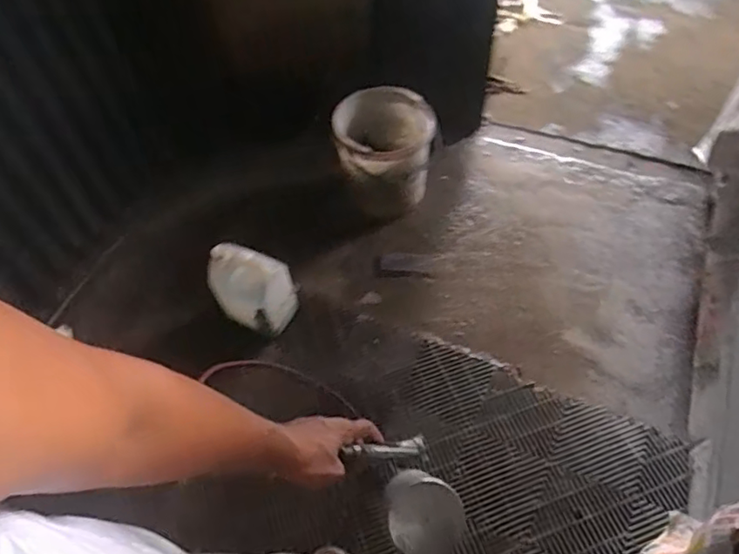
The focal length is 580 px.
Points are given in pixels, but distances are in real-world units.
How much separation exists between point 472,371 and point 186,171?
3.589ft

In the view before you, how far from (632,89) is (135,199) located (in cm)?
180.8

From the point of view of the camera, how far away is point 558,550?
50.93 inches

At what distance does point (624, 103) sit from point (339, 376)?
148.5 centimetres

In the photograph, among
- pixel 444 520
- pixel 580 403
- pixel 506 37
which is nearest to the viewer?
pixel 444 520

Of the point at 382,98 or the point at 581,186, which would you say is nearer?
the point at 382,98

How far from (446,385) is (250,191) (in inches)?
36.59

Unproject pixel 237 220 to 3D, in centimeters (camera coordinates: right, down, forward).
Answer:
(-42.5, -18.1, 187.1)

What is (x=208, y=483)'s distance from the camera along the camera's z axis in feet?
4.236

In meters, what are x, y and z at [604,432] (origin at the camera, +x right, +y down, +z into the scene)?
(0.581, 0.384, 1.436)

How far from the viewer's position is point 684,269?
5.637ft

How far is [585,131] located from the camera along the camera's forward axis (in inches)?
81.10

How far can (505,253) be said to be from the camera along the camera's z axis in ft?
5.840

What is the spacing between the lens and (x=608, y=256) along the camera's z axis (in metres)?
1.751

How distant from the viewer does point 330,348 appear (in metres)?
1.582

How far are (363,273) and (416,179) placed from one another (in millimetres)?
331

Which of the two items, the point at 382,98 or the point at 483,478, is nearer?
the point at 483,478

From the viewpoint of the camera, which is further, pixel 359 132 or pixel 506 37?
pixel 506 37

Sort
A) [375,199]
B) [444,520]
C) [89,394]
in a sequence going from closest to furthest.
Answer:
[89,394], [444,520], [375,199]

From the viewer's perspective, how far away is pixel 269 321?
5.153ft

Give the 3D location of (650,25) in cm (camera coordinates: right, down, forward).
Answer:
(113.5, -101.6, 234.7)

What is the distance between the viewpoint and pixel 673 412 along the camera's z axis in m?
1.487

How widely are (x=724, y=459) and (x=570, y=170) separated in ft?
3.407
